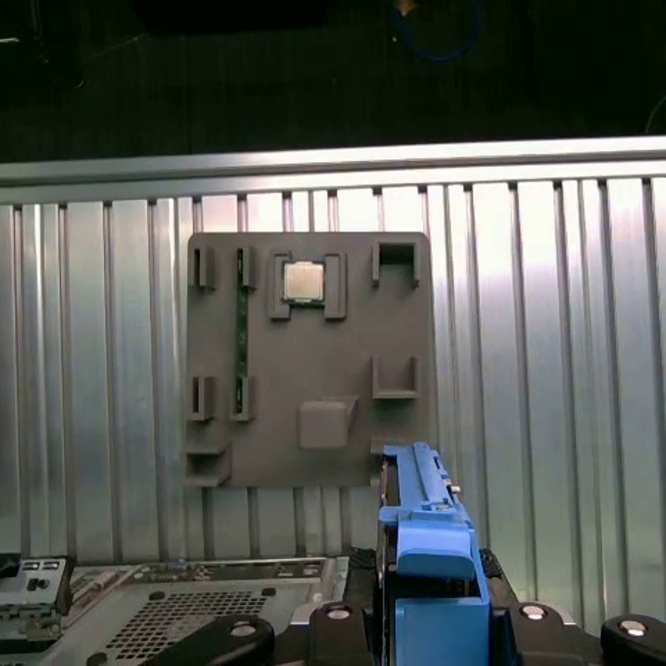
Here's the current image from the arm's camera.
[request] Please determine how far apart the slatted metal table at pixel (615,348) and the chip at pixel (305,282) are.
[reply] 0.273 m.
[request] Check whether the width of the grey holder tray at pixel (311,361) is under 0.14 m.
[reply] No.
